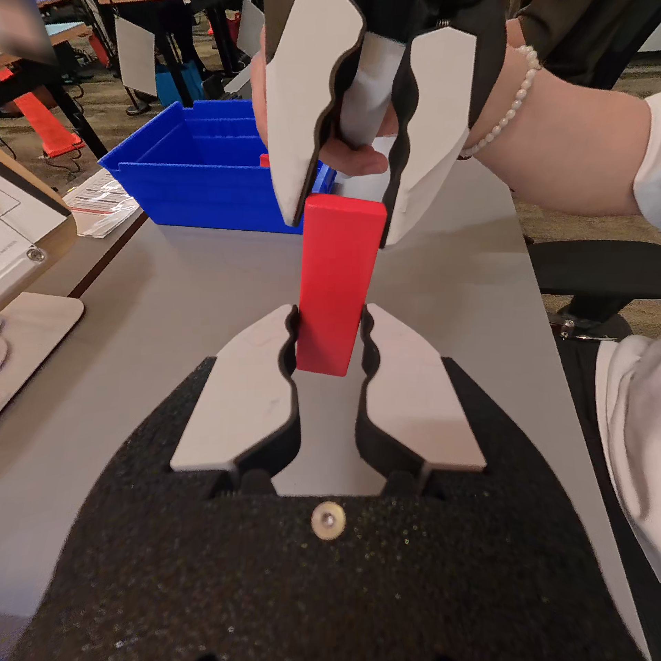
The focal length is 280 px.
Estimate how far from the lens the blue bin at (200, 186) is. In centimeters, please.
~36.7 cm

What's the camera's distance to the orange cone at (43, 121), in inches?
~90.9 in

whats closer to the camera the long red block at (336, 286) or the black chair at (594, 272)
the long red block

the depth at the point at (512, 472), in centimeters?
~6.0 cm

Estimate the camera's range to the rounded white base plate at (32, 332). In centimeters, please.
~34.4 cm

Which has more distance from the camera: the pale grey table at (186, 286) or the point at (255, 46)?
the point at (255, 46)

